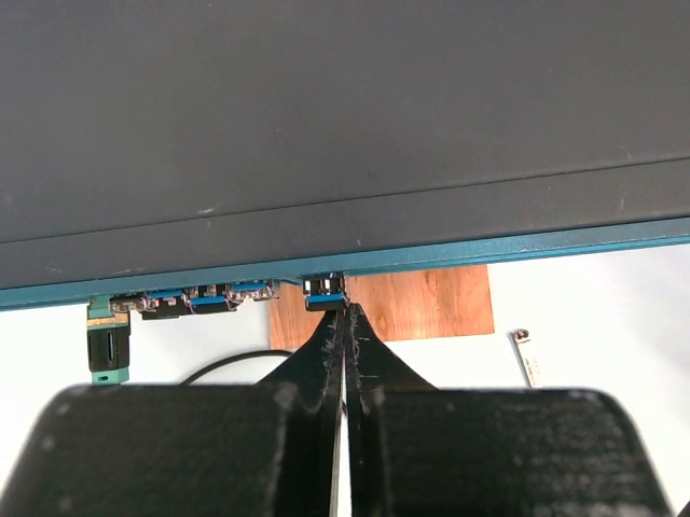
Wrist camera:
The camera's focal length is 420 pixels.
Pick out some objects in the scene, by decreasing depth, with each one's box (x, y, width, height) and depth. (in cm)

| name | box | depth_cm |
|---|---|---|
| black cable | [180, 350, 112, 36] | 43.1 |
| brown wooden board | [270, 265, 224, 84] | 41.5 |
| green black connector | [87, 296, 43, 89] | 15.8 |

